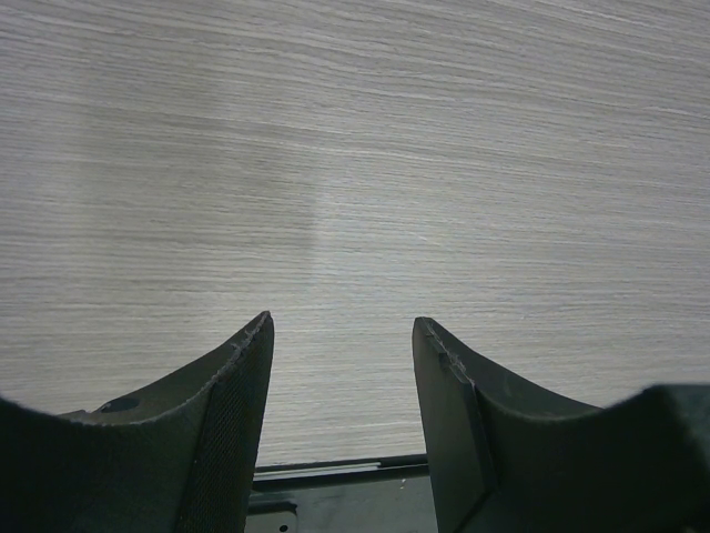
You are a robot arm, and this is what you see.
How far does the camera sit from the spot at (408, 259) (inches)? The spot at (408, 259) sits about 12 in away.
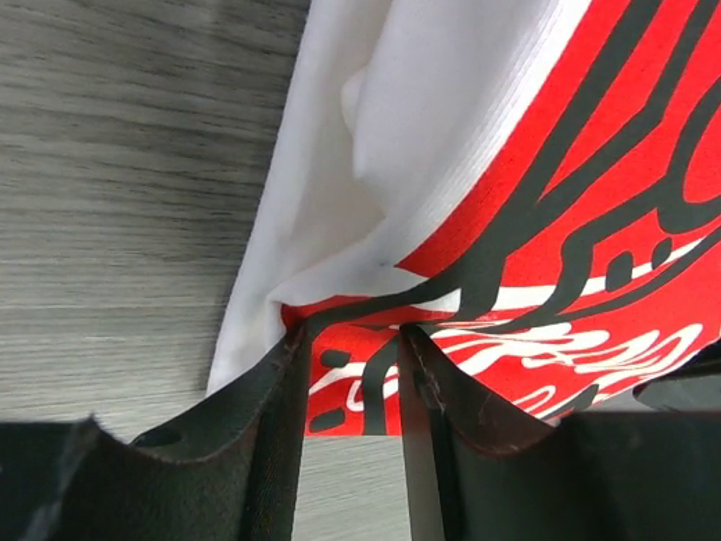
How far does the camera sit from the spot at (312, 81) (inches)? The spot at (312, 81) sits about 4 in away.
